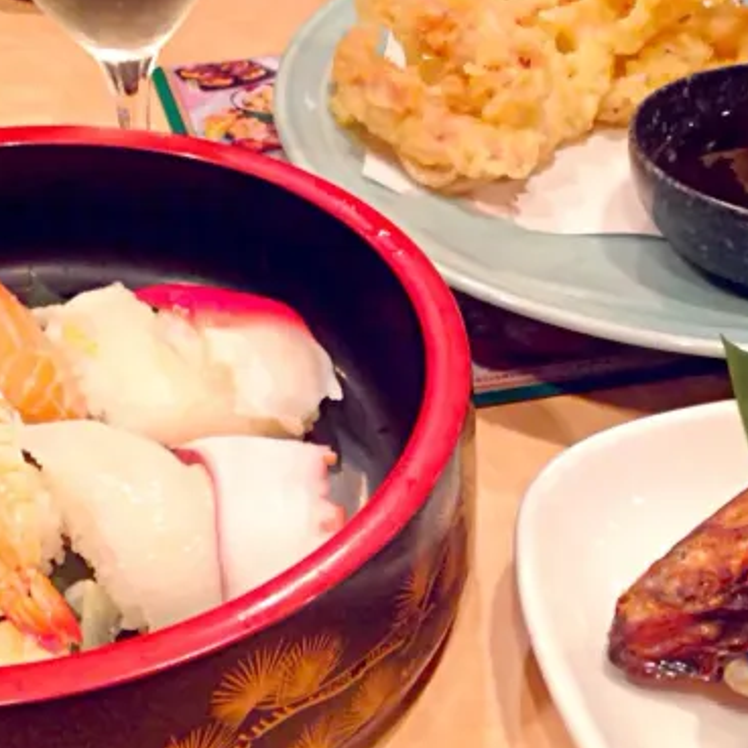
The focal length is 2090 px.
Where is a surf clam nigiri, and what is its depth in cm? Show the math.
Position in the image: (192, 362)
Edge pixels: (49, 338), (340, 389)
Span in the image = sqrt((340 - 49)^2 + (389 - 338)^2) = 295 px
Real span: about 6.9 cm
Depth = focal length * real span / span in the image = 2090 * 6.9 / 295 = 48.9 cm
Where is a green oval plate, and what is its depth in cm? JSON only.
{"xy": [673, 303], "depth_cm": 54.1}
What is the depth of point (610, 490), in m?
0.482
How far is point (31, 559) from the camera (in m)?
0.442
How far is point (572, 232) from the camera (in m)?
0.577
